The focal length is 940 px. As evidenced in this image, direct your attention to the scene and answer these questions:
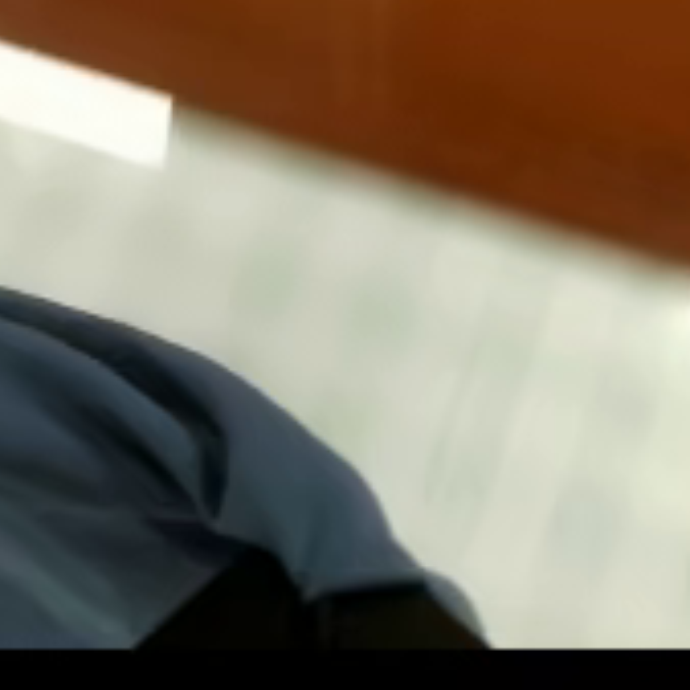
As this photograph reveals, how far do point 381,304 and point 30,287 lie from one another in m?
0.225

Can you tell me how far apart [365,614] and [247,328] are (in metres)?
0.446

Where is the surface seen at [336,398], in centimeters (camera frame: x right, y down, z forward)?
(-0.5, 3.2, 56.3)

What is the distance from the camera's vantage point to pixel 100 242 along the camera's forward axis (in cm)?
60.3

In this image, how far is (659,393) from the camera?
1.831 feet

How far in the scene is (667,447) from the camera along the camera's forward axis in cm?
54.7

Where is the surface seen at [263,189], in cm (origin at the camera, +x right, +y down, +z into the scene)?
(-5.3, -10.1, 61.0)

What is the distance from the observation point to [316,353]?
1.883 ft

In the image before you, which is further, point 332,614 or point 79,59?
point 79,59

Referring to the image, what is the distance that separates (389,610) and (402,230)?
0.469 meters

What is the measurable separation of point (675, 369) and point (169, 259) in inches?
12.48

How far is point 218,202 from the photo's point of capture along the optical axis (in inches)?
24.01

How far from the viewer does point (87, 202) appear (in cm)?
61.3

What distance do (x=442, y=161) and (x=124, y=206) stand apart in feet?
0.691

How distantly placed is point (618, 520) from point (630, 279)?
14.9cm

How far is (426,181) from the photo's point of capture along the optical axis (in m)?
0.617

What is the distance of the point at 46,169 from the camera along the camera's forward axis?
2.043ft

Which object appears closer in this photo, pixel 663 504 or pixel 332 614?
pixel 332 614

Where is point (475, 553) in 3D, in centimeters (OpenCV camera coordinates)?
(7.3, 11.7, 52.8)

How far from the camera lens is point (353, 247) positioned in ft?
1.955

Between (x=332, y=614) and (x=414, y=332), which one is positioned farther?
(x=414, y=332)
